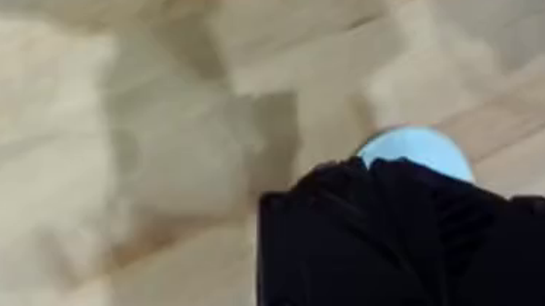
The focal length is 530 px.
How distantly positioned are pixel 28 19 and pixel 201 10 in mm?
102

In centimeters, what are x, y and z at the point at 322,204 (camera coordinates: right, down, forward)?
(1.5, 1.6, 16.7)

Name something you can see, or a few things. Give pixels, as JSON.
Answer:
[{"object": "pale blue plate", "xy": [413, 149]}]

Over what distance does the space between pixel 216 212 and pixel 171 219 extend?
0.030 meters

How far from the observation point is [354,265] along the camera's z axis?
0.144m

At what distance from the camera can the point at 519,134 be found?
429 millimetres

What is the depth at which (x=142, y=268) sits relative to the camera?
34.1 cm

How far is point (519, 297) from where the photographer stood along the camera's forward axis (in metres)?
0.137

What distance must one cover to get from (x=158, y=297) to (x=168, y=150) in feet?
0.319

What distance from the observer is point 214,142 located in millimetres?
344

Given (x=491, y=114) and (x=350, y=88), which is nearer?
(x=350, y=88)

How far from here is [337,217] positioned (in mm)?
163

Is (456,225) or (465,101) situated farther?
(465,101)

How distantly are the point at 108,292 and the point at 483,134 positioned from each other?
296mm

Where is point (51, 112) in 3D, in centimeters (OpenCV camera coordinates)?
(-13.1, -2.4, 30.7)

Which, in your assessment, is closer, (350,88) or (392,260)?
(392,260)

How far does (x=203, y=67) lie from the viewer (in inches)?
13.16

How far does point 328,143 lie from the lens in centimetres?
37.3
